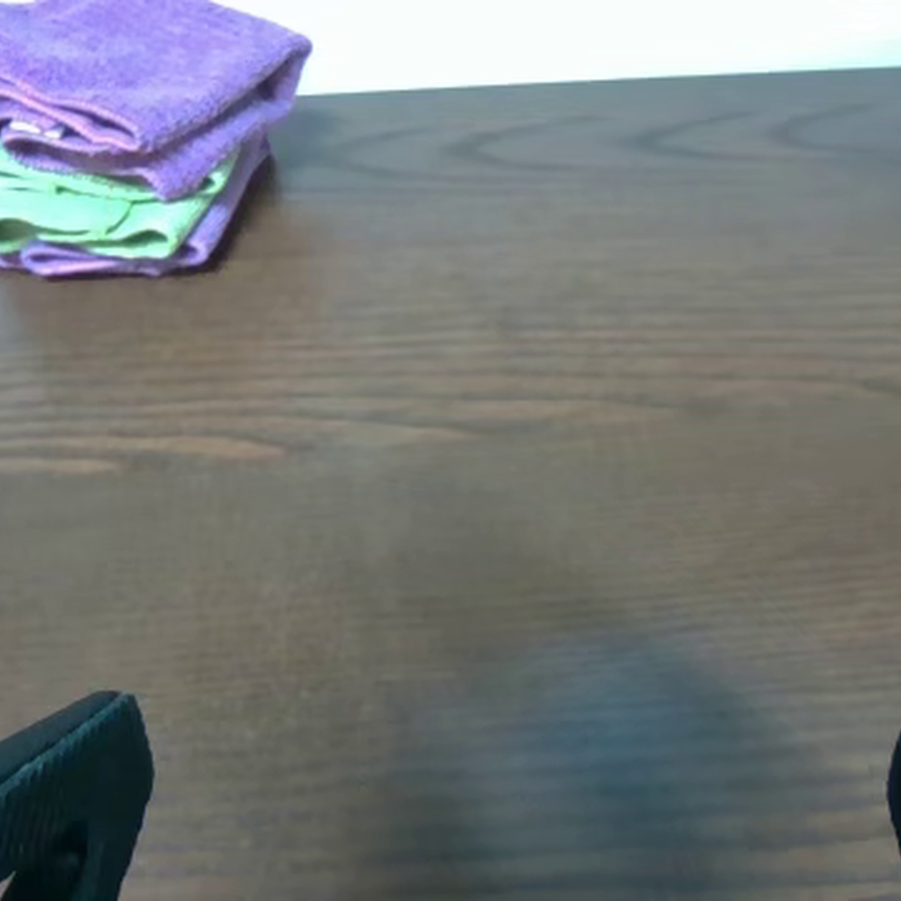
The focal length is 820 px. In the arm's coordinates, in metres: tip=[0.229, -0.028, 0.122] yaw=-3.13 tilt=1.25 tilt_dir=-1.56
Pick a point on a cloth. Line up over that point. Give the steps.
Cloth: pixel (116, 86)
Going straight down, the gripper lands: below the picture
Error right in the picture ~ -0.183 m
Error up in the picture ~ 0.335 m
Picture right, in the arm's axes = (cos(yaw), sin(yaw)) = (cos(-3.13), sin(-3.13)) = (-1.000, -0.012)
Picture up, in the arm's axes = (-sin(yaw), cos(yaw)) = (0.012, -1.000)
Move = error right * picture right + error up * picture up = -0.183 * (-1.000, -0.012) + 0.335 * (0.012, -1.000) = (0.187, -0.333) m
Target = tip + move = (0.229, -0.028) + (0.187, -0.333) = (0.416, -0.361) m
Length of the move = sqrt(0.187**2 + (-0.333)**2) = 0.382 m
Lined up before moving (within 0.02 m)? 0.382 >= 0.02, so no
